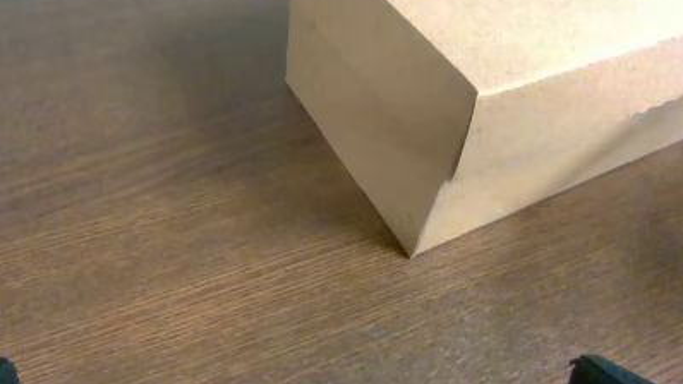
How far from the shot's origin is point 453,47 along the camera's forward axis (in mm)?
192

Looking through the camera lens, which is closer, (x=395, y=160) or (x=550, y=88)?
(x=550, y=88)

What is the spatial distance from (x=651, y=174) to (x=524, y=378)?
150 millimetres

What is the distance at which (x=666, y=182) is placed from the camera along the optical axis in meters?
0.310

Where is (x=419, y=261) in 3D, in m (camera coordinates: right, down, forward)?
(0.035, 0.032, 0.259)

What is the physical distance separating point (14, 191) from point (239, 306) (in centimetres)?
12.4

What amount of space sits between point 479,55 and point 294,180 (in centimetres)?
12.0

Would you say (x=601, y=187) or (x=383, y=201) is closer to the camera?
(x=383, y=201)

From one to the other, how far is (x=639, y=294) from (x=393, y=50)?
161 millimetres

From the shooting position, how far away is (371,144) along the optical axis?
0.839 feet

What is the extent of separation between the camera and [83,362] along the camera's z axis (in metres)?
0.210

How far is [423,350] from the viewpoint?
0.233m

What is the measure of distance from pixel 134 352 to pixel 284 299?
0.064m

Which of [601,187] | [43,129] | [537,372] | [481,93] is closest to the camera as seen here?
[481,93]

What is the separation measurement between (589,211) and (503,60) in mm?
134

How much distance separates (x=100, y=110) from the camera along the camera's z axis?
29.3cm

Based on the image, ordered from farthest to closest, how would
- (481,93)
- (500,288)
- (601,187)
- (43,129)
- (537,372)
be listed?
(601,187) → (43,129) → (500,288) → (537,372) → (481,93)

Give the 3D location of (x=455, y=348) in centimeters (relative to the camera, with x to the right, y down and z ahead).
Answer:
(4.7, 6.5, 23.5)

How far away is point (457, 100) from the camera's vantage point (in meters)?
0.190

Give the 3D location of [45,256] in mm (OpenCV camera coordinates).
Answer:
(-130, 28, 236)

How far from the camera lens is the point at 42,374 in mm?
205

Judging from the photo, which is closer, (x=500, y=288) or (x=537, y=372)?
(x=537, y=372)

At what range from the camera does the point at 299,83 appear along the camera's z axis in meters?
0.307
